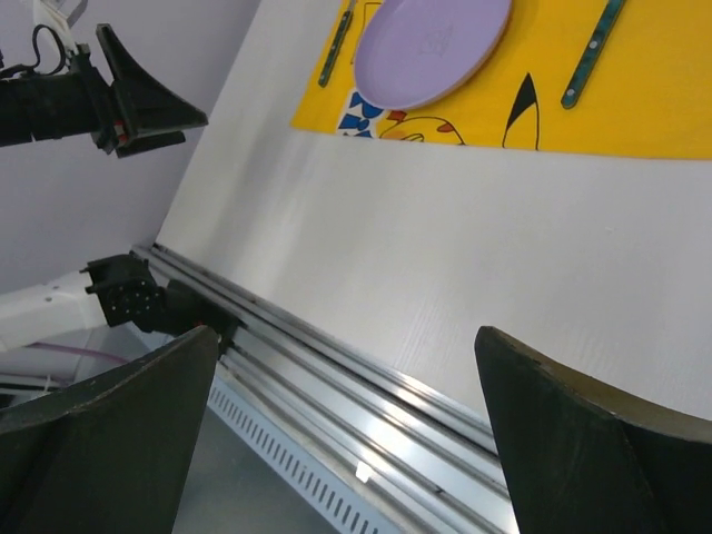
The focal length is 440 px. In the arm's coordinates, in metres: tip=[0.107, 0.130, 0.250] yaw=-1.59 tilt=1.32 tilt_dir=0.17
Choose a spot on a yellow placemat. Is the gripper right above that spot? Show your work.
Yellow placemat: at (643, 106)
Where the gripper would land: (540, 394)
Error right in the image ≈ 0.117 m
Error up in the image ≈ 0.215 m
Image right, in the arm's axes = (cos(yaw), sin(yaw)) = (cos(-1.59), sin(-1.59)) = (-0.019, -1.000)
Image up, in the arm's axes = (-sin(yaw), cos(yaw)) = (1.000, -0.019)
Move = error right · image right + error up · image up = 0.117 · (-0.019, -1.000) + 0.215 · (1.000, -0.019) = (0.213, -0.121) m
Goal = tip + move = (0.107, 0.130) + (0.213, -0.121) = (0.320, 0.009) m
Distance to move = √(0.213² + (-0.121)²) = 0.245 m
Lined up (within 0.02 m)? 0.245 ≥ 0.02, so no
